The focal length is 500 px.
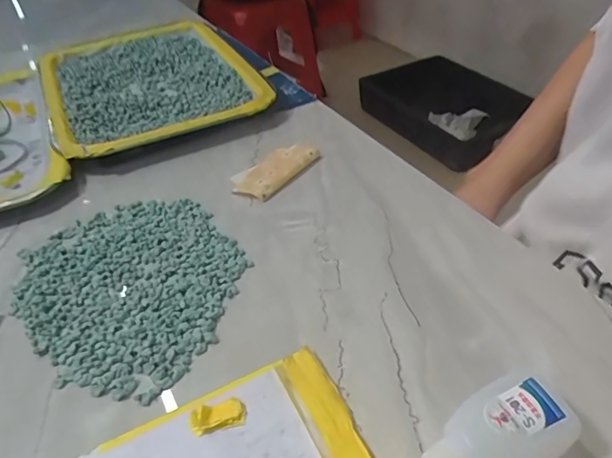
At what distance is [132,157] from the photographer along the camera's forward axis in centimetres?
40.8

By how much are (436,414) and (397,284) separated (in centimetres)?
8.1

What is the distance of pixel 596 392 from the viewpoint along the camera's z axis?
0.231m

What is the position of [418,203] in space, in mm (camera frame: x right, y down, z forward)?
(77, -18, 343)

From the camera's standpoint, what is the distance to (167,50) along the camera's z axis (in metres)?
0.583

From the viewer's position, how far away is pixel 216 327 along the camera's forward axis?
274mm

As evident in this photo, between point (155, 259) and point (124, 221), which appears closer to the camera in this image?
point (155, 259)

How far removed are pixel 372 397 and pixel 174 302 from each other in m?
0.124

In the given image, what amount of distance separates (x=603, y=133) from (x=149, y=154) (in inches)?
13.28

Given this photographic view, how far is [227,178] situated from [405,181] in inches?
5.32

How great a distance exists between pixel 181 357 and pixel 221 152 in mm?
207

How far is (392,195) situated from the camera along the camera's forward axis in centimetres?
35.0

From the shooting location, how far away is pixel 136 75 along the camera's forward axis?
0.551 m

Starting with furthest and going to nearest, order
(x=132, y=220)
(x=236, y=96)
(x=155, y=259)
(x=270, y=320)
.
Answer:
(x=236, y=96) > (x=132, y=220) > (x=155, y=259) > (x=270, y=320)

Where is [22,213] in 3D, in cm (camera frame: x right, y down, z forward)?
(-20.7, -1.1, 36.4)

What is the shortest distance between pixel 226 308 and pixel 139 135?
0.194m

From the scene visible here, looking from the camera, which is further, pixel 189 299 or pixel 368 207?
pixel 368 207

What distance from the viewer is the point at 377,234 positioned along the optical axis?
0.327 metres

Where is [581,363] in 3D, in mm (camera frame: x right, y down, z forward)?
(134, 65, 243)

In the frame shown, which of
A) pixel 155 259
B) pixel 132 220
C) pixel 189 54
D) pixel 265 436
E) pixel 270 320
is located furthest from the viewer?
pixel 189 54

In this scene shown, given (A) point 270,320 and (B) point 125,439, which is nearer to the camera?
(B) point 125,439

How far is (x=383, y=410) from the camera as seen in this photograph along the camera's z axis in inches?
9.15

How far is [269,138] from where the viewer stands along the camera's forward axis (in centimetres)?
42.6
